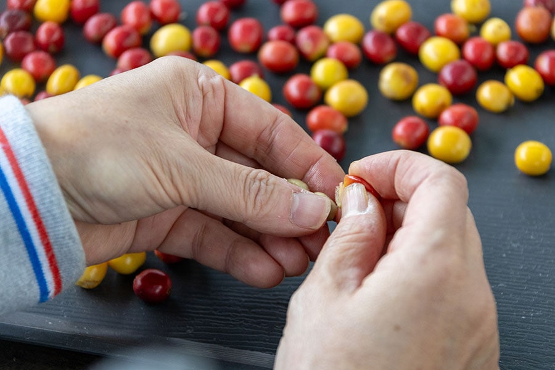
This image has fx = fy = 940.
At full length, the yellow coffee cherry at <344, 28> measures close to 17 mm.
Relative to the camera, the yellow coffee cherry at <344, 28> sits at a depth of 396 mm.
